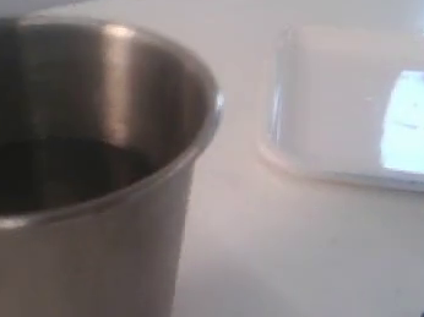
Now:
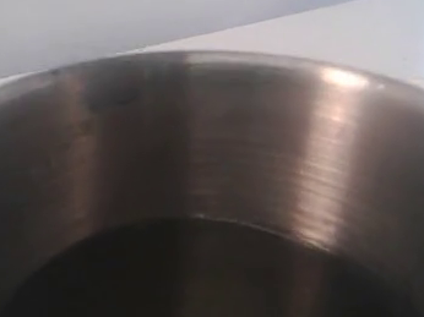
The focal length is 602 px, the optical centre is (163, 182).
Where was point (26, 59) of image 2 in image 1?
[16, 1]
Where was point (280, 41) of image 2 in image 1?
out of view
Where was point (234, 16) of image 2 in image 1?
out of view
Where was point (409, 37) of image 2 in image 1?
out of view
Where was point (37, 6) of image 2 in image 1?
out of view
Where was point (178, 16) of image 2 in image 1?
out of view
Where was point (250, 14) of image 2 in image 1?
out of view
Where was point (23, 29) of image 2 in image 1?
out of view
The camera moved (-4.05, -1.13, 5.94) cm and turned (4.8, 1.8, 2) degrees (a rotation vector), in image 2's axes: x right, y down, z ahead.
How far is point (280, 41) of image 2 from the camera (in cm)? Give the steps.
In image 1: out of view, so can't triangulate
Depth by eye ≈ 49.9 cm
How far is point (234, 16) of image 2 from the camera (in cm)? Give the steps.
In image 1: out of view, so can't triangulate
Depth by eye ≈ 55.2 cm
